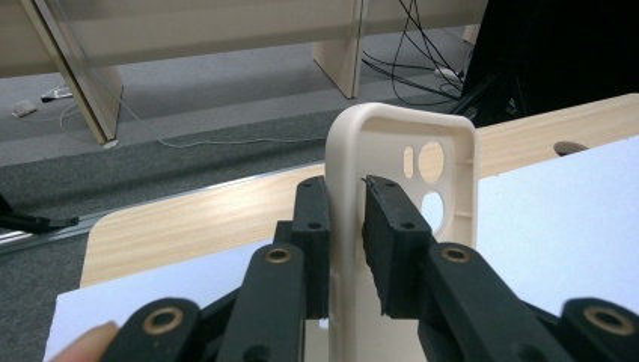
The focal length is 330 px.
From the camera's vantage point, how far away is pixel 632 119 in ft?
1.530

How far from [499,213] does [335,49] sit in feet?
5.370

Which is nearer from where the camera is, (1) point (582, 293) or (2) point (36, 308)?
(1) point (582, 293)

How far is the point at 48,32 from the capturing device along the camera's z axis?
1152 mm

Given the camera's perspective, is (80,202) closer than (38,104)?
Yes

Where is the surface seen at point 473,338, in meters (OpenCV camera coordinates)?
(0.024, 0.024, 0.051)

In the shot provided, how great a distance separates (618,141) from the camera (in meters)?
0.394

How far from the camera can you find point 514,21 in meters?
1.169

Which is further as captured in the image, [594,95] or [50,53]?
[50,53]

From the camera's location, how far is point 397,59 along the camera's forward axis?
81.03 inches

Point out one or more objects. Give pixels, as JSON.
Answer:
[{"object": "phone case", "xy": [421, 162]}]

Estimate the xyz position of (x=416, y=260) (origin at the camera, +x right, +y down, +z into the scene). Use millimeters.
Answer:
(23, 18, 77)

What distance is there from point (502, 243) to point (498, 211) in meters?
0.038

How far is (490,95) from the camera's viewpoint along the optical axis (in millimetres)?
1371

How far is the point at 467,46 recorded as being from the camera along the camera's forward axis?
225.9 centimetres

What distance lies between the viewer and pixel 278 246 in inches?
2.90

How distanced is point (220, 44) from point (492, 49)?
1.111 metres

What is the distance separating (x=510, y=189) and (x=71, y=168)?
5.160ft
